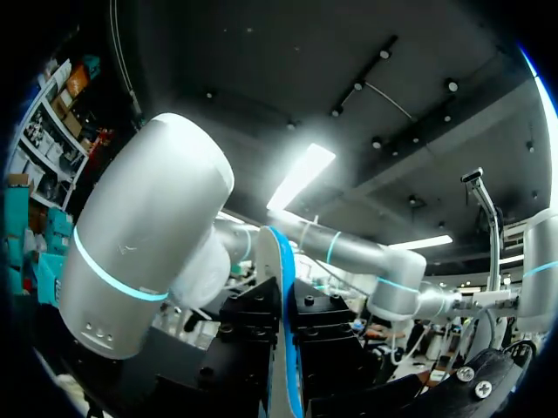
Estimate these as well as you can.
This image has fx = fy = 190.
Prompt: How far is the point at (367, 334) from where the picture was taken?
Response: That's 167.1 centimetres.

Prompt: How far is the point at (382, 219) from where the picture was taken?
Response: That's 329.6 centimetres.

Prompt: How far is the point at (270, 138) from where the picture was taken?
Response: That's 246.5 centimetres.

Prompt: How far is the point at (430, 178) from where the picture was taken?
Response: That's 194.0 centimetres.

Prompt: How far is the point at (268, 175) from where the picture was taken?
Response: That's 335.6 centimetres.

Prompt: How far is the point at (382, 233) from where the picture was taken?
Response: That's 380.9 centimetres.

